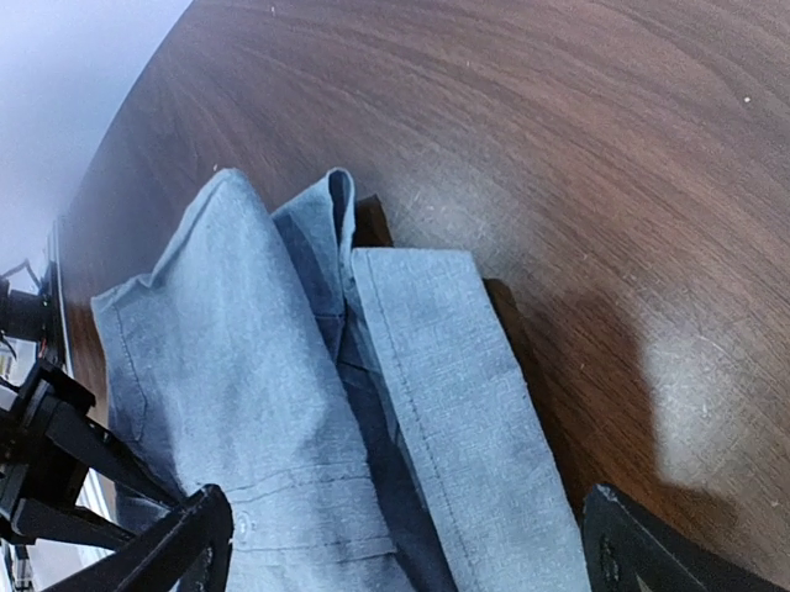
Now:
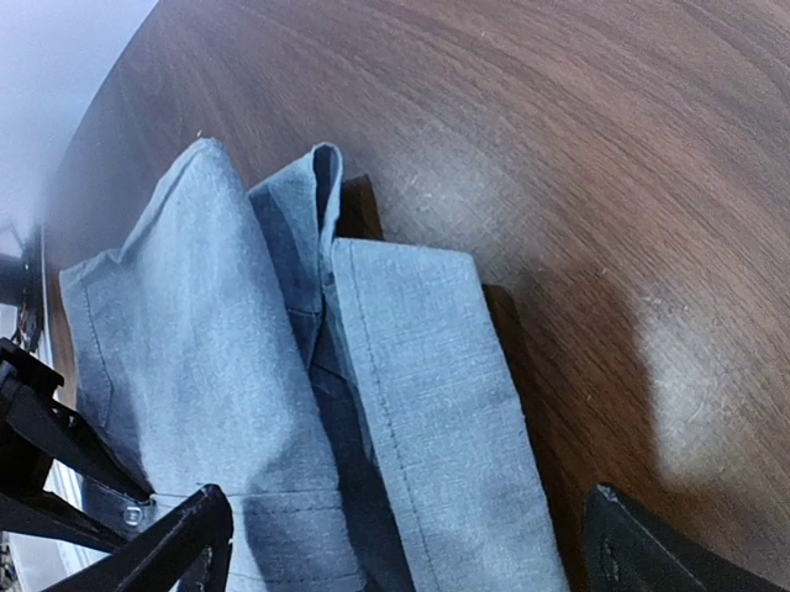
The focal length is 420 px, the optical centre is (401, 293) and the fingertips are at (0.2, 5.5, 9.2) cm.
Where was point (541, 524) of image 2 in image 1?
[550, 477]
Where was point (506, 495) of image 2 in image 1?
[517, 453]
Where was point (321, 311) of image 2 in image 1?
[344, 313]
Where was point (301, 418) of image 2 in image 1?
[332, 399]
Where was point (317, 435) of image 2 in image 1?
[346, 414]
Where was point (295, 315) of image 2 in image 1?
[320, 319]
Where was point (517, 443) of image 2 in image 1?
[522, 406]
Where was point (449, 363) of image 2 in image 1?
[459, 342]
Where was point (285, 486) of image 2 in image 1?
[320, 460]
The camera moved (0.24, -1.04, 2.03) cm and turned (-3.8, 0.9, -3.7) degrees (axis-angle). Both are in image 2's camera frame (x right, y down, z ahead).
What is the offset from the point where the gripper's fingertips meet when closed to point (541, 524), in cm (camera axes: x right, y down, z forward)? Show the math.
Match in image 1: (550, 477)
Lens distortion: too large to triangulate
Depth ≈ 9.1 cm
Right of the camera ≈ 3.6 cm
Down from the camera ≈ 5.9 cm
From the fingertips = (right, down, depth) - fingertips = (3.6, 5.9, 9.1) - (0.2, 5.5, 9.2) = (3.4, 0.4, -0.1) cm
Between the fingers? maybe
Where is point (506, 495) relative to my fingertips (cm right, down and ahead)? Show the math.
Match in image 1: (517, 453)
Lens distortion: too large to triangulate
Depth ≈ 9.6 cm
Right of the camera ≈ 2.7 cm
Down from the camera ≈ 5.2 cm
From the fingertips = (right, down, depth) - fingertips = (2.7, 5.2, 9.6) - (0.2, 5.5, 9.2) = (2.5, -0.3, 0.4) cm
Between the fingers? maybe
